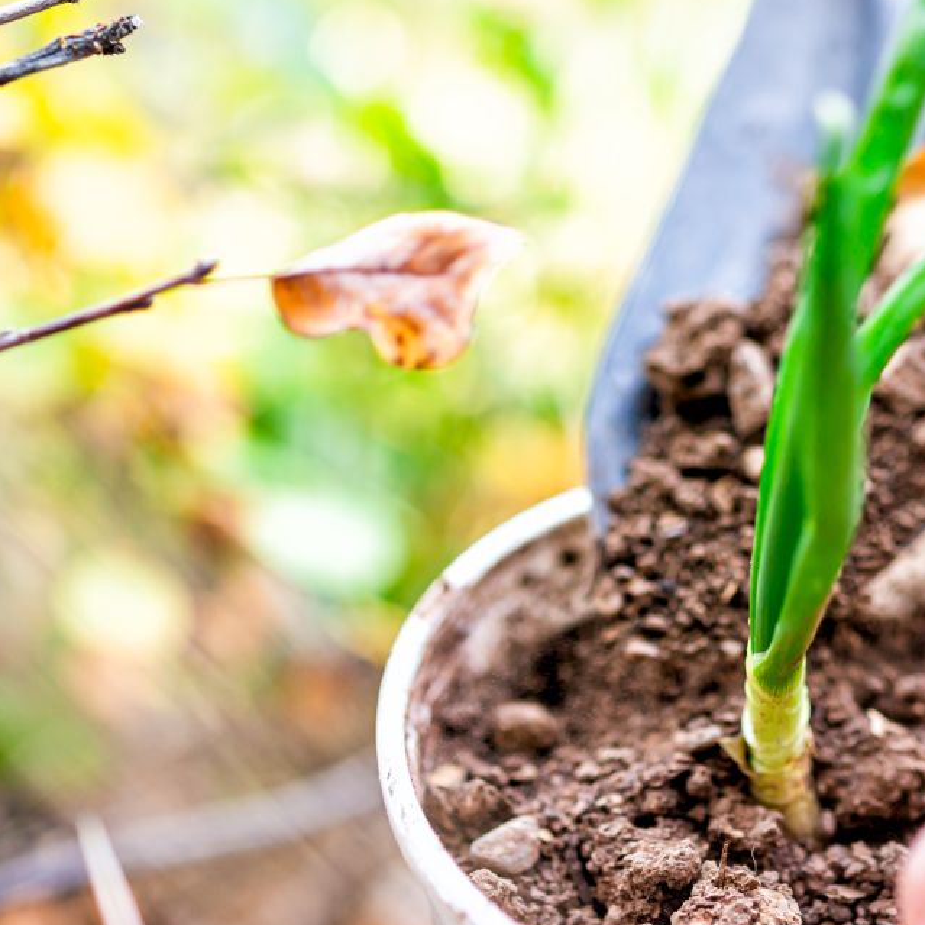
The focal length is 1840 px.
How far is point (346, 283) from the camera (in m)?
0.314
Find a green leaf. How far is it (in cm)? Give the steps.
Location: (808, 440)
Endpoints: (782, 689), (846, 102)
Span in the image = √((846 - 782)² + (689 - 102)²) = 590 px
True span ≈ 8.6 cm
Distance from the camera = focal length · true span / span in the image = 1840 · 8.6 / 590 = 26.8 cm
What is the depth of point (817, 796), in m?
0.337
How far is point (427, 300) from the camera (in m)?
0.318
